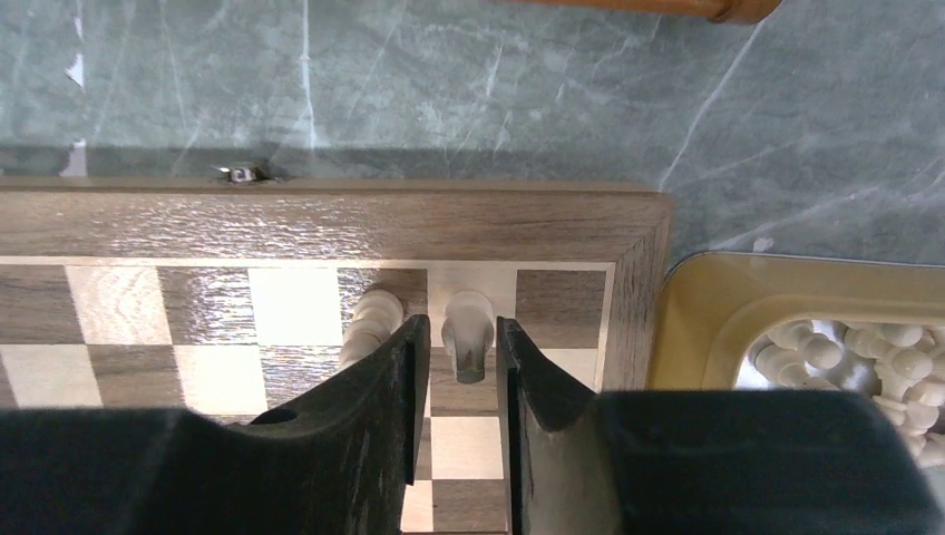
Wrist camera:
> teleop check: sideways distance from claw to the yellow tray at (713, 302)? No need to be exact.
right: 0.08 m
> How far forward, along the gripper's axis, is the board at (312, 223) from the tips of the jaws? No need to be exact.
0.03 m
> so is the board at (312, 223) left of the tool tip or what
yes
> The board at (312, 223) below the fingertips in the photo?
no
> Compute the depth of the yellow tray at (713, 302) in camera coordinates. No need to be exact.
0.16 m
